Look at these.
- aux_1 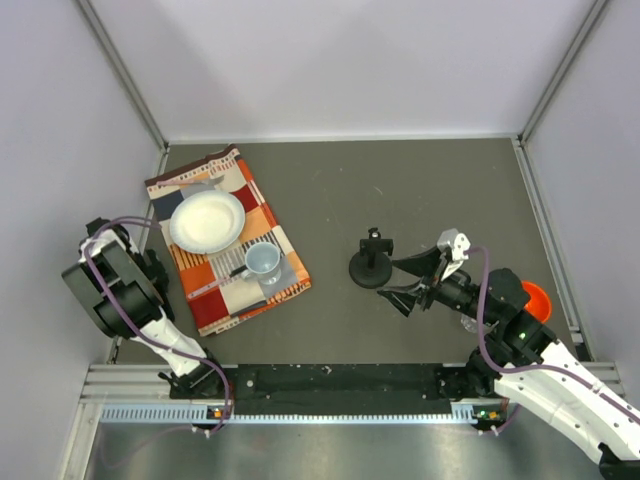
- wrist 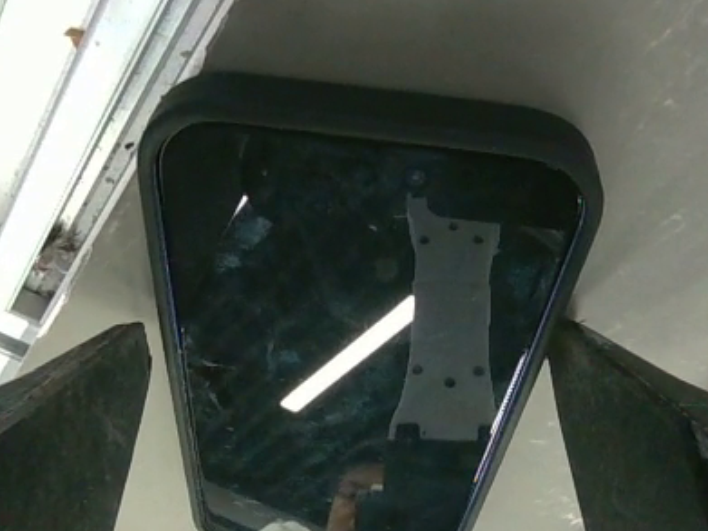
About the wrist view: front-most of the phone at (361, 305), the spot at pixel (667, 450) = the spot at pixel (667, 450)
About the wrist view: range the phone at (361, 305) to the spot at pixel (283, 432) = 4.7 centimeters
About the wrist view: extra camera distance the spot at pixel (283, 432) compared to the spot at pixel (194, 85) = 5.5 centimeters
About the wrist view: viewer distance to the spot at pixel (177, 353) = 14.7 centimeters
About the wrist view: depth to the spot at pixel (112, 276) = 14.8 centimeters
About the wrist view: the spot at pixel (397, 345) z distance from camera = 14.0 centimeters
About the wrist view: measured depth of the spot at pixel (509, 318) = 13.2 centimeters
